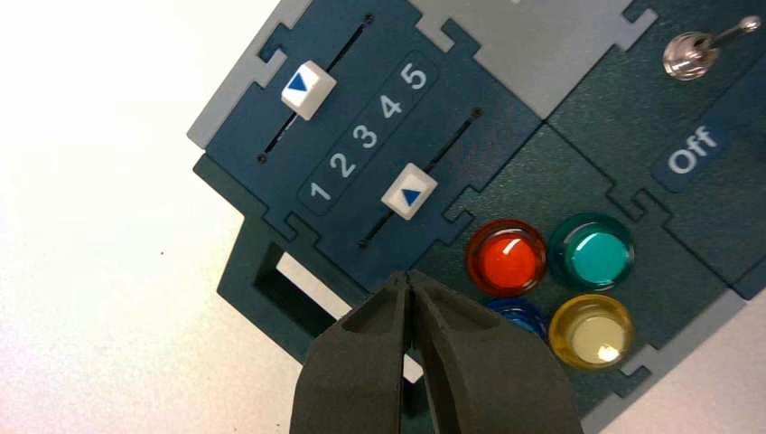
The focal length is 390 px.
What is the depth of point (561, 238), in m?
0.158
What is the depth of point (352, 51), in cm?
15.8
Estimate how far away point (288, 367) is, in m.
0.279
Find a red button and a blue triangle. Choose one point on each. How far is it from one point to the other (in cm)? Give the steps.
Red button: pixel (506, 246), depth ≈ 15.7 cm
Blue triangle: pixel (410, 194), depth ≈ 14.9 cm
Difference in the image plane ≈ 4.4 cm
Depth difference = 15.7 - 14.9 = 0.8 cm
Total distance = √(difference in the image plane² + depth difference²) = √(4.4² + 0.8²) = 4.5 cm
